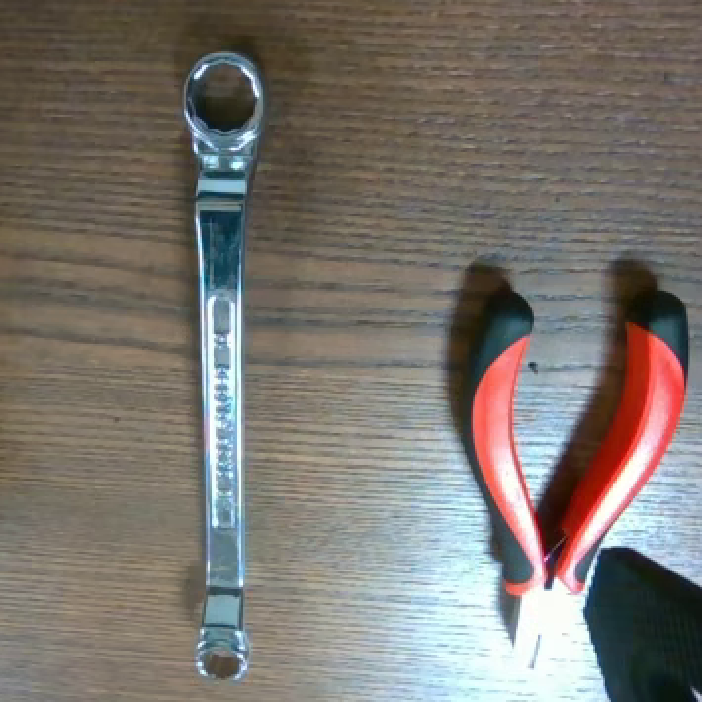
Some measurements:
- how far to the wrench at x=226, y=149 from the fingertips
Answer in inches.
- About 3.6 inches.
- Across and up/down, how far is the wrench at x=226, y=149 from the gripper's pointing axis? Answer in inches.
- Left by 0.5 inches, up by 2.0 inches.
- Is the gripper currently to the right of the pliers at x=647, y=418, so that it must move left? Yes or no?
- No.
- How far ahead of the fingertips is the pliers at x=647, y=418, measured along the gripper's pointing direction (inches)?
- About 2.4 inches.
